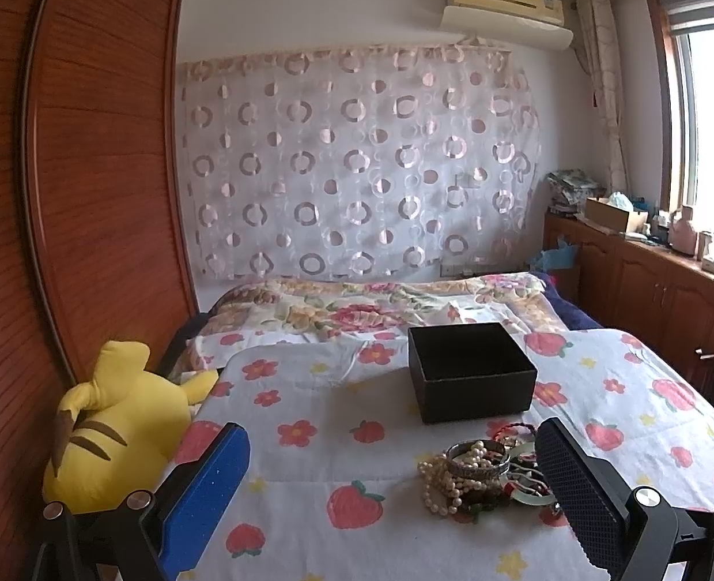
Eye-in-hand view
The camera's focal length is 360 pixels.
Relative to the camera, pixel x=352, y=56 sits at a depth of 181.7 centimetres.
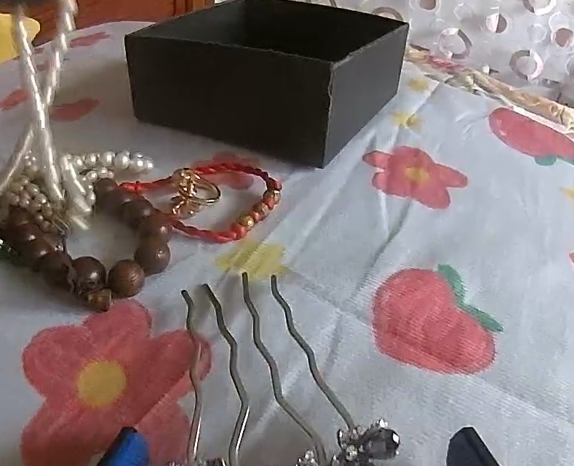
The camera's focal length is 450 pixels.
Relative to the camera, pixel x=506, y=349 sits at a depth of 14.4 centimetres.
